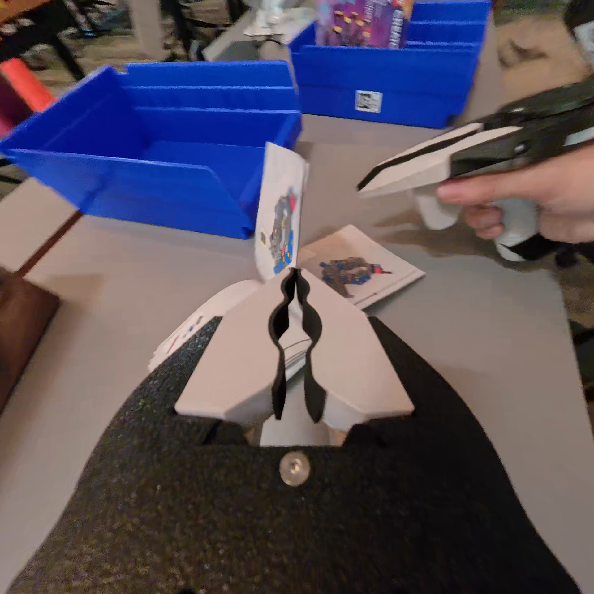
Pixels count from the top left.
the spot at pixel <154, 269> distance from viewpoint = 298 millimeters
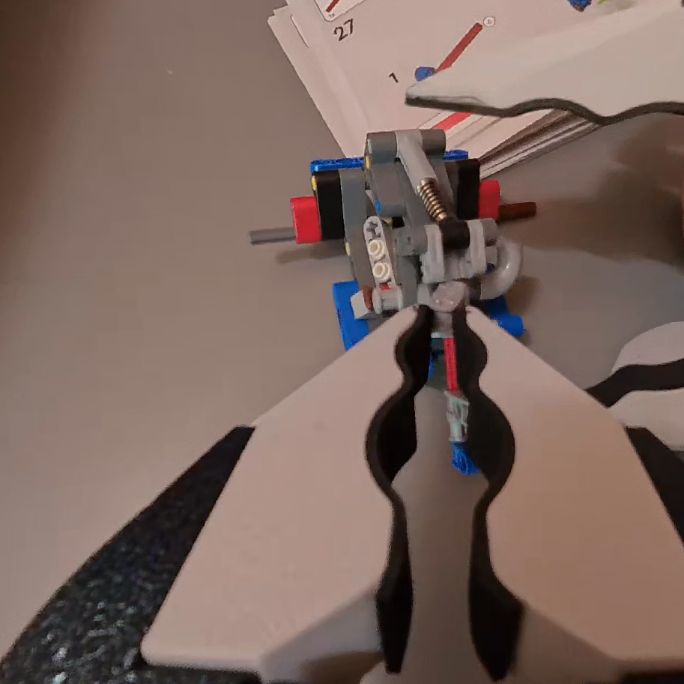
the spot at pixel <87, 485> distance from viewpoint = 206 millimeters
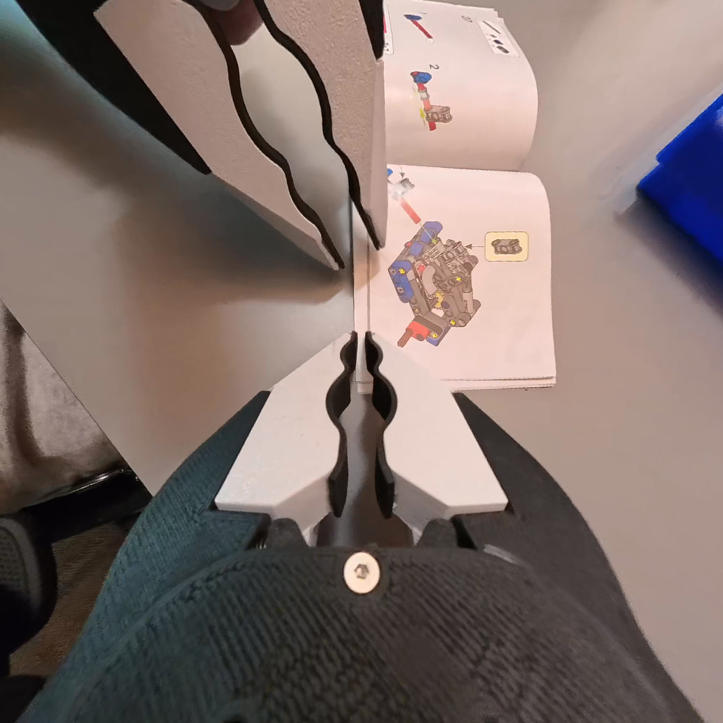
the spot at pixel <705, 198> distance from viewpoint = 161 millimeters
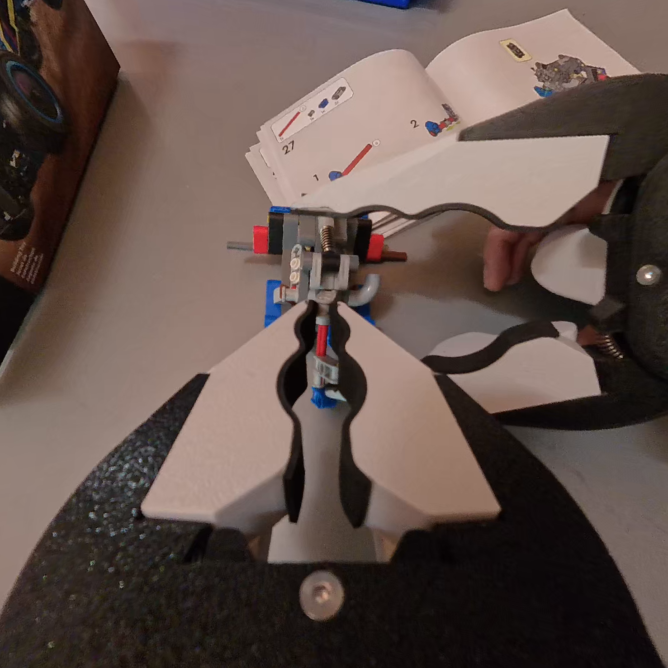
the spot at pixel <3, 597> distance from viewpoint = 162 millimeters
